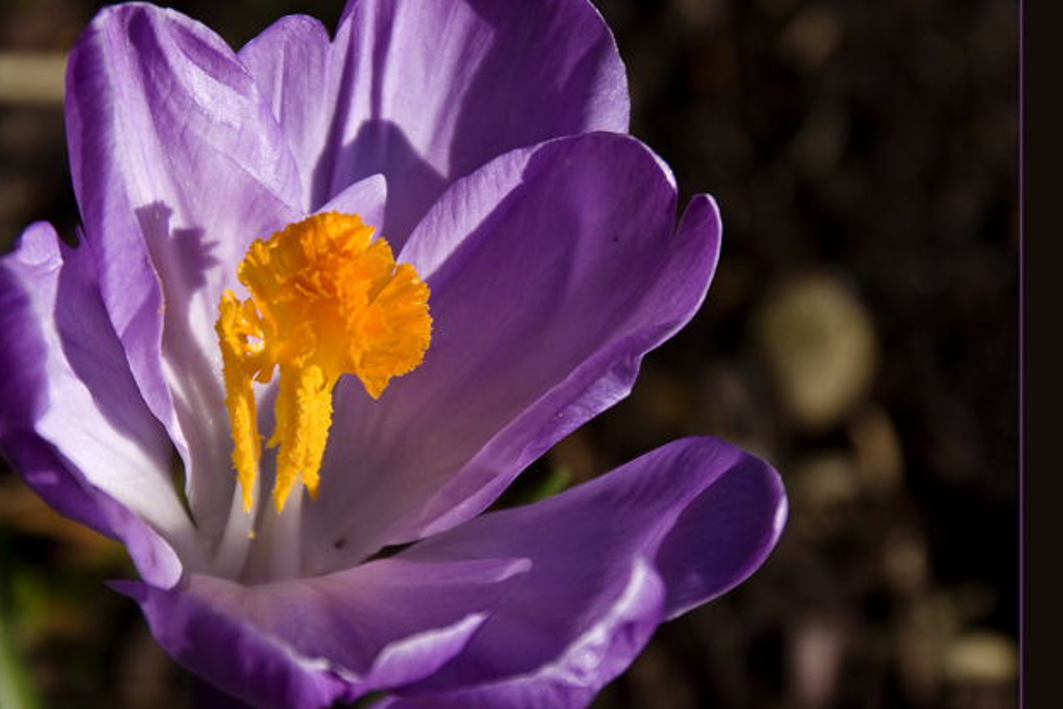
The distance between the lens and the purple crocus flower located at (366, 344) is 14.8 centimetres.
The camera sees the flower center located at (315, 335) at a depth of 14.8 centimetres.
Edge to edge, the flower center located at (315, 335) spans 1.5 centimetres.
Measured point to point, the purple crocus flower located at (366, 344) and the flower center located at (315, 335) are 0.4 centimetres apart.
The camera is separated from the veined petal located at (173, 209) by 15.2 centimetres.
